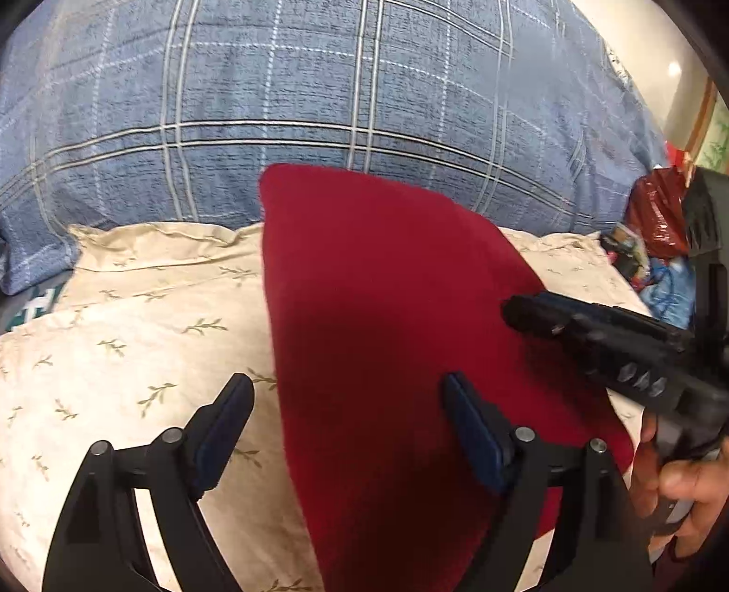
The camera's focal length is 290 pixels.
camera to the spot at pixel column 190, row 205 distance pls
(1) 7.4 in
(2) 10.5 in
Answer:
1
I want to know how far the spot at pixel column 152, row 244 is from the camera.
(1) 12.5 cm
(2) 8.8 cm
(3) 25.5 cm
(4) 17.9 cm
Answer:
4
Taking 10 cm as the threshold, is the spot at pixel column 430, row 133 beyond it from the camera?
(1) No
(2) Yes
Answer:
2
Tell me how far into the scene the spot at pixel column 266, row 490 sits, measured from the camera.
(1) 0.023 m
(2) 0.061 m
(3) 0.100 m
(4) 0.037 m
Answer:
3
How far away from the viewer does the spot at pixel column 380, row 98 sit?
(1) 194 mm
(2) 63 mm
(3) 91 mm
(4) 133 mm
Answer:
1
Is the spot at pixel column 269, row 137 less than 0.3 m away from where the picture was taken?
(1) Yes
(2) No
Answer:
1
